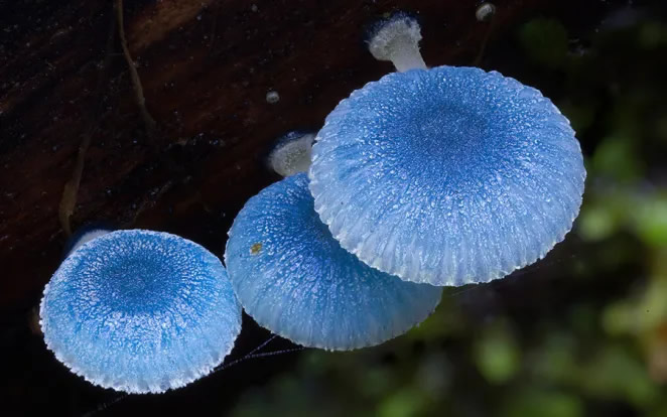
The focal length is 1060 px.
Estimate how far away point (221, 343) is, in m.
0.049
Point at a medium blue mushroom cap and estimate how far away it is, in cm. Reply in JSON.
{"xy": [446, 175], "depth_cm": 4.5}
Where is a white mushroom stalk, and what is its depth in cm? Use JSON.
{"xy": [398, 42], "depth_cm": 5.6}
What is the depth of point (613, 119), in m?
0.070
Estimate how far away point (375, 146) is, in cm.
4.6
